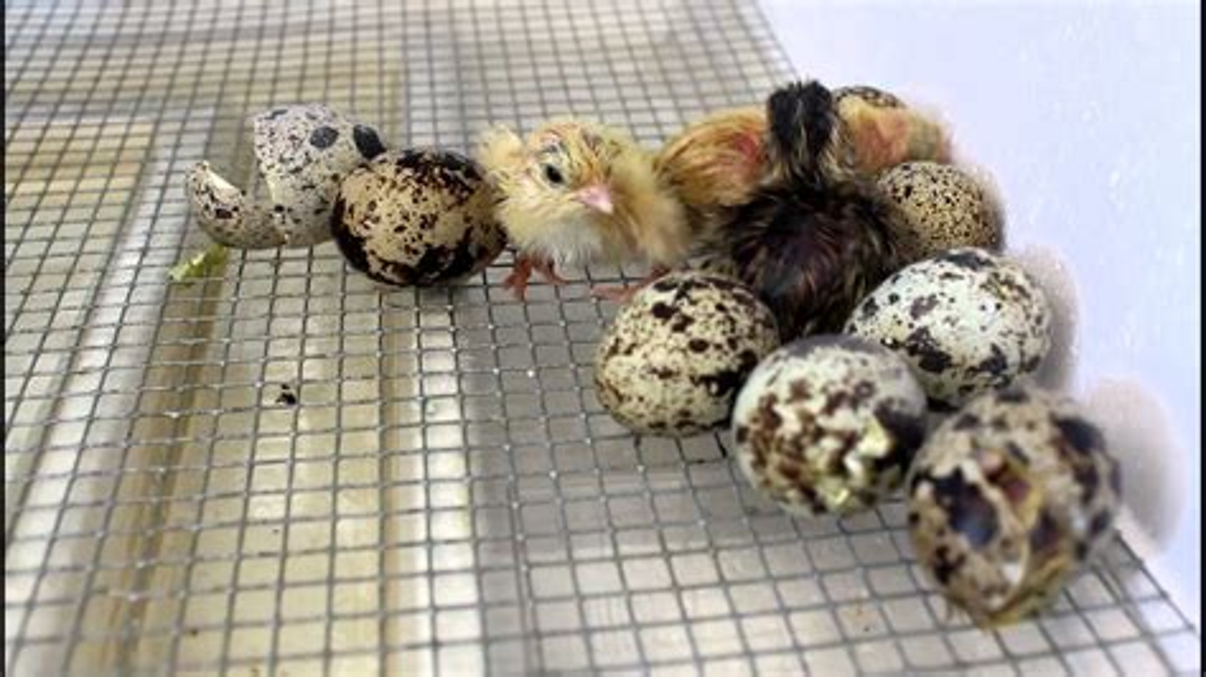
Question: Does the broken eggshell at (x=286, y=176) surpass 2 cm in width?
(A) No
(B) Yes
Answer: (B) Yes

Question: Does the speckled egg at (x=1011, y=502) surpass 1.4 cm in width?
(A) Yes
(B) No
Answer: (A) Yes

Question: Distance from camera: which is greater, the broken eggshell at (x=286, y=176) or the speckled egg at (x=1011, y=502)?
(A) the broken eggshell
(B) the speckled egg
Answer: (A) the broken eggshell

